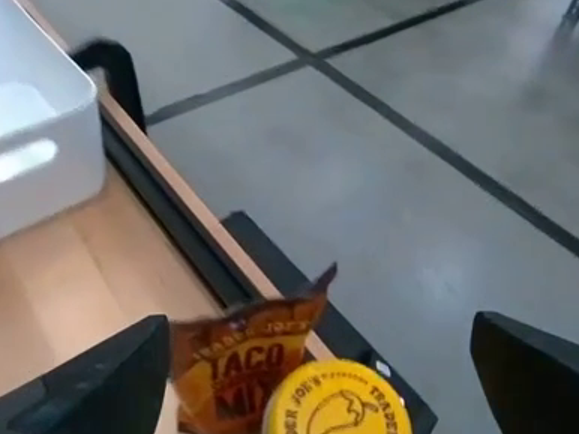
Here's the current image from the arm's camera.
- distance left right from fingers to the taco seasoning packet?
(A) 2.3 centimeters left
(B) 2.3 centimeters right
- A
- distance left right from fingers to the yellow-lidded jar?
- 1.2 centimeters right
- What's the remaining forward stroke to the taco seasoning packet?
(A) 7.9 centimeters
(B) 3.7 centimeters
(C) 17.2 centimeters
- A
